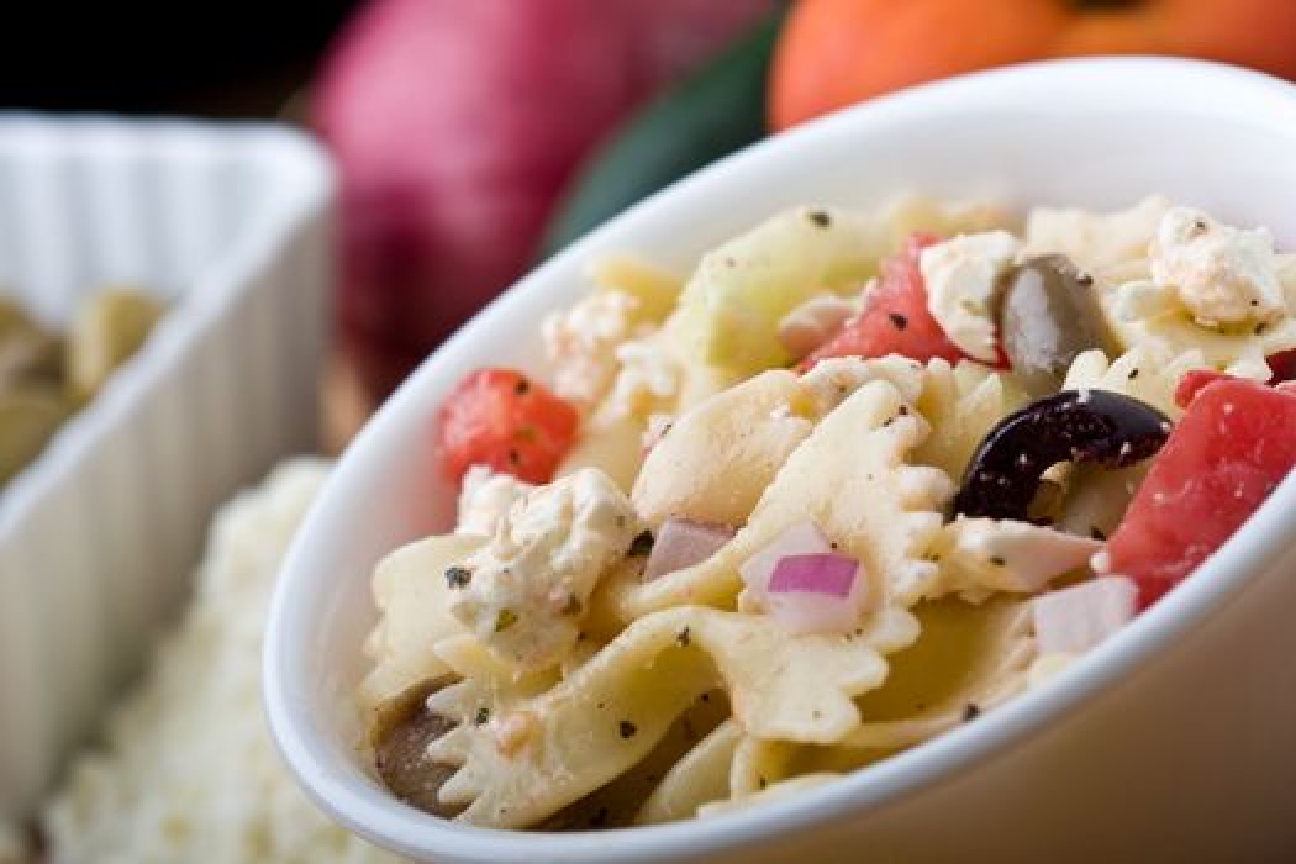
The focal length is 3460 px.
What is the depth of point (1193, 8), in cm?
37.9
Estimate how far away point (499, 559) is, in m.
0.29
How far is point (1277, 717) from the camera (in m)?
0.28
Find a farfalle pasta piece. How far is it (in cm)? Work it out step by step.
Pixel: (650, 702)
Edge pixels: (438, 761), (917, 628)
Size in pixels = √((917 - 438)² + (761 - 628)²) = 497 px
True size ≈ 4.2 cm
Distance = focal length · true size / size in pixels = 3460 · 4.2 / 497 = 29.2 cm
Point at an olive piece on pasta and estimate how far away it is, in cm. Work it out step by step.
Pixel: (1052, 445)
Edge pixels: (959, 490), (1154, 408)
Size in pixels = √((1154 - 959)² + (490 - 408)²) = 212 px
True size ≈ 1.8 cm
Distance = focal length · true size / size in pixels = 3460 · 1.8 / 212 = 29.4 cm
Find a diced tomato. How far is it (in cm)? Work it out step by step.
Pixel: (894, 317)
Edge pixels: (808, 369), (939, 238)
Size in pixels = √((939 - 808)² + (369 - 238)²) = 185 px
True size ≈ 1.7 cm
Distance = focal length · true size / size in pixels = 3460 · 1.7 / 185 = 31.8 cm
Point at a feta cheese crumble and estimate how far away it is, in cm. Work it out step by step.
Pixel: (544, 569)
Edge pixels: (487, 645), (610, 480)
Size in pixels = √((610 - 487)² + (645 - 480)²) = 206 px
True size ≈ 1.8 cm
Distance = focal length · true size / size in pixels = 3460 · 1.8 / 206 = 30.2 cm
